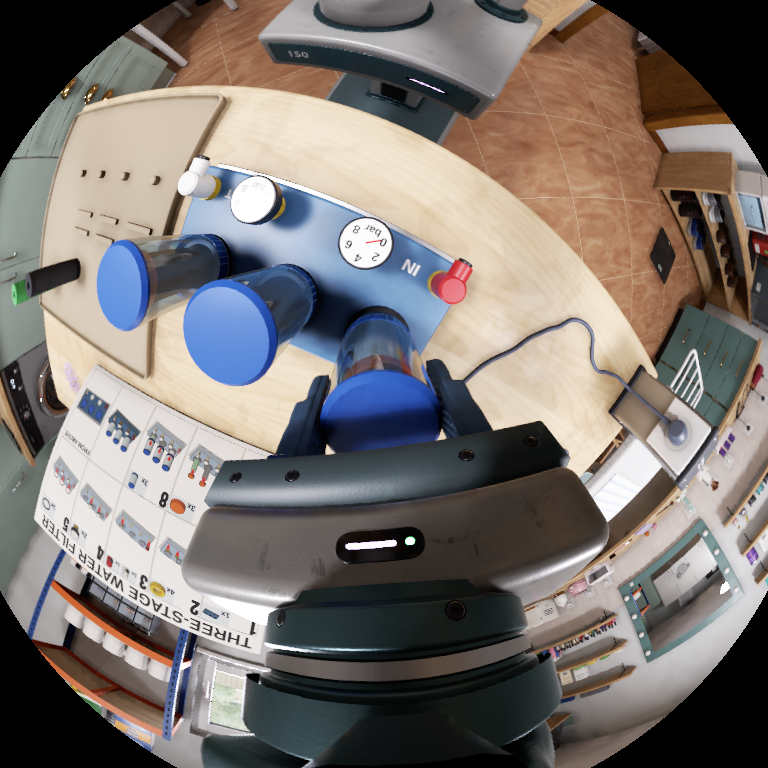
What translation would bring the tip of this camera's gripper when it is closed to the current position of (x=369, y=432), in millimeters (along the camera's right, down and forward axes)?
(-4, 24, -43)

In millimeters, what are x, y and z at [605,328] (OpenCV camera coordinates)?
(310, -78, 271)

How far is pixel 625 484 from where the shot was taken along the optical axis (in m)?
0.448

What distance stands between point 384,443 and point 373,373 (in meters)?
0.037

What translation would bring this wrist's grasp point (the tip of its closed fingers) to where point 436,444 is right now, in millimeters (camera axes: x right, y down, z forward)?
(19, 20, -89)

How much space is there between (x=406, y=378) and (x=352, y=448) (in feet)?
0.146

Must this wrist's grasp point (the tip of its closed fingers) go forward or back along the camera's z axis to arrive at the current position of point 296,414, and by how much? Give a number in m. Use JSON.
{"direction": "back", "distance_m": 0.041}

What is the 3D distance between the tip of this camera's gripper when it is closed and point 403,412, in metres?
0.051

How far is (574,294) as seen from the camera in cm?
25.0

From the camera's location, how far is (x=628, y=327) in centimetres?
26.9

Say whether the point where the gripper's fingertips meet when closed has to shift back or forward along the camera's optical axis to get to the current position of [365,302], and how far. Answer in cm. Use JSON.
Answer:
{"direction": "forward", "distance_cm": 5.4}

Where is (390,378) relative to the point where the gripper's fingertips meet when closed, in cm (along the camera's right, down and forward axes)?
(0.6, 0.0, -5.5)

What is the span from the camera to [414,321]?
22.8cm

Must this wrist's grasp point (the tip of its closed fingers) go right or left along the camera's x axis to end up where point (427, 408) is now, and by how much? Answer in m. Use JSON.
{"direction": "right", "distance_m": 0.022}

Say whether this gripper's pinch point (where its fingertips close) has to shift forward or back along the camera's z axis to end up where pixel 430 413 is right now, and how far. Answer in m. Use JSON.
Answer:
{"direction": "back", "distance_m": 0.047}

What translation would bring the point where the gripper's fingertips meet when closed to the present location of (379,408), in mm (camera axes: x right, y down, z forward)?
(1, 13, -50)

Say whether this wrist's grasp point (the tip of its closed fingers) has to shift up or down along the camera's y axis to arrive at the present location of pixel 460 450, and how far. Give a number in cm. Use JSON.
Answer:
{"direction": "down", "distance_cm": 2.1}

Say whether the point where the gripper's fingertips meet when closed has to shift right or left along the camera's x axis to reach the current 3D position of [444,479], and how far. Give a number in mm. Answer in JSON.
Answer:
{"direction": "right", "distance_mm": 19}

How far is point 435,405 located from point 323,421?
0.169ft

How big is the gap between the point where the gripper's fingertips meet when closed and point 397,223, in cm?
15.9
